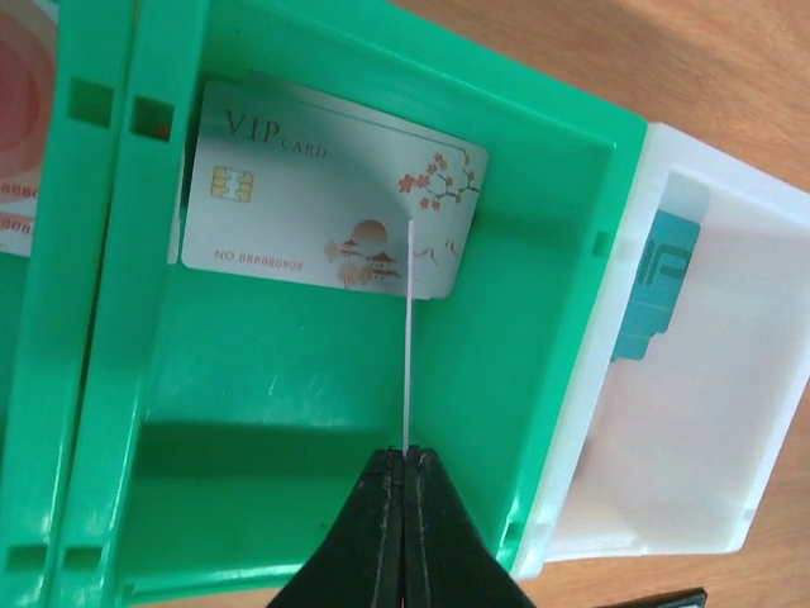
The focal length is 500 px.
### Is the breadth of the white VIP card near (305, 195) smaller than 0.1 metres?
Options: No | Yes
Yes

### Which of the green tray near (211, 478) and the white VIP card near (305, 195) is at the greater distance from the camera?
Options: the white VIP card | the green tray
the green tray

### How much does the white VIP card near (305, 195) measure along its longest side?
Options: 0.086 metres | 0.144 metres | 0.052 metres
0.086 metres

